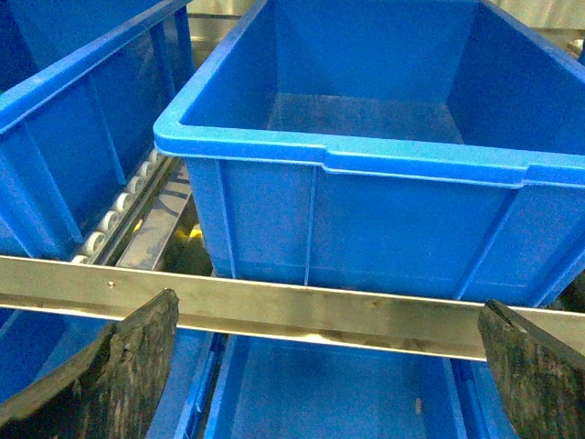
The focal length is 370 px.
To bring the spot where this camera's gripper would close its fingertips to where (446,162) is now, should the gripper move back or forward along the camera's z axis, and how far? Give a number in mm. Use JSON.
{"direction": "forward", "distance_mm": 108}

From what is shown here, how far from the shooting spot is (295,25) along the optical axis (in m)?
0.596

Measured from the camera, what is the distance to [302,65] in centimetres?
64.1

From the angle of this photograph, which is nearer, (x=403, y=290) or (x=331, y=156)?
(x=331, y=156)

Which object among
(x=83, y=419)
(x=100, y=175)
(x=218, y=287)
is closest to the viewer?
(x=83, y=419)

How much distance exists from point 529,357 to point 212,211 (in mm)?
234

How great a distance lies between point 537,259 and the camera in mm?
277

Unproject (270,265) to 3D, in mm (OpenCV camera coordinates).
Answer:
(-20, 36, 322)

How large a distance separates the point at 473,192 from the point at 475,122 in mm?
346

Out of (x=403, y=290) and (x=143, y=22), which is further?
(x=143, y=22)

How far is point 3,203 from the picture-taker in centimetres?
29.8

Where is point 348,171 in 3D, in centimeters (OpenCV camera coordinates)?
(3.4, -3.2, 22.0)

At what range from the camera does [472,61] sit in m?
0.546

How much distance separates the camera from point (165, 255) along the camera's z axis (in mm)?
379

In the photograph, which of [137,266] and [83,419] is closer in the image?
[83,419]

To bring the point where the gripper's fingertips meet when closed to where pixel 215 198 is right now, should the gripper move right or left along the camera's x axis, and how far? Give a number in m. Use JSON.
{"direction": "left", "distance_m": 0.066}

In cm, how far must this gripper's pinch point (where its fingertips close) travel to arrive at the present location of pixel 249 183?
16.6

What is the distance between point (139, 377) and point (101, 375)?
0.010 m

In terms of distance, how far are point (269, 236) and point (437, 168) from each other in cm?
13.9

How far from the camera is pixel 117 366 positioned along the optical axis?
0.075 meters

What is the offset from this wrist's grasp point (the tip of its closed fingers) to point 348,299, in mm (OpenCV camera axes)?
(37, 40, 197)

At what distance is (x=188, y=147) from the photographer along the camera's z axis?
0.232 m

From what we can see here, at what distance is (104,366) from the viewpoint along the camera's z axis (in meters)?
0.074

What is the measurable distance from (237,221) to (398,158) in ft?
0.438

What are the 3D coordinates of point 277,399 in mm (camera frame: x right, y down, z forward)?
(-32, 373, 779)

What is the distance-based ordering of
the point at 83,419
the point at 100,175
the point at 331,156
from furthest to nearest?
1. the point at 100,175
2. the point at 331,156
3. the point at 83,419

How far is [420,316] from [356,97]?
0.484 meters
